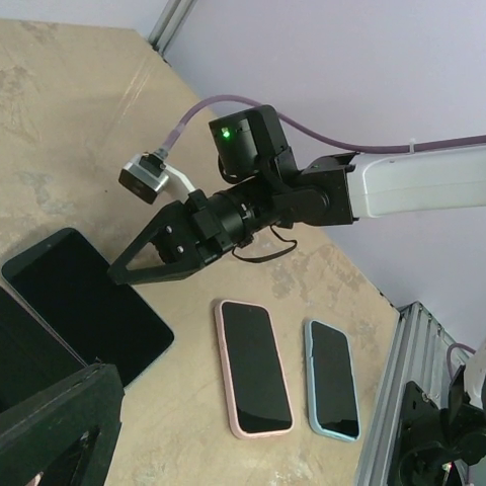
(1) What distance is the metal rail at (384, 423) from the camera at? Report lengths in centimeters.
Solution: 53.6
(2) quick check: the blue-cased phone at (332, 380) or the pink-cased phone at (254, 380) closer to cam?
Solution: pink-cased phone
